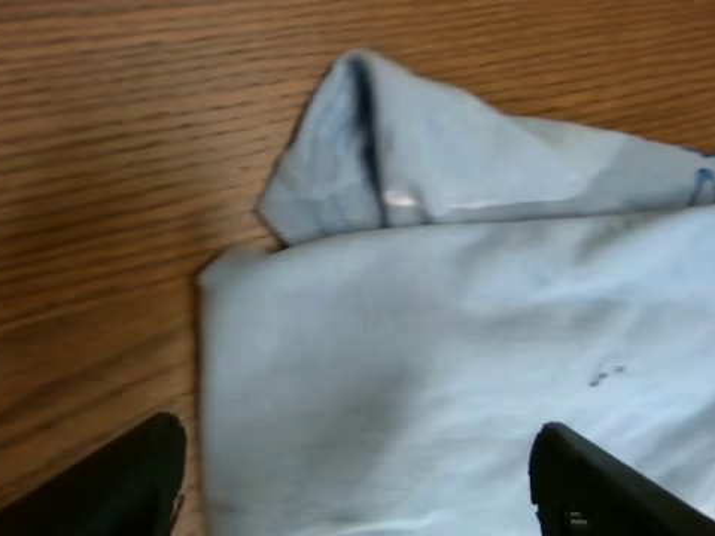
The approach-axis offset between the TCP and the cloth located at x=544, y=270 is 82 mm.
Measured against the claw, the cloth located at x=544, y=270 lies right.
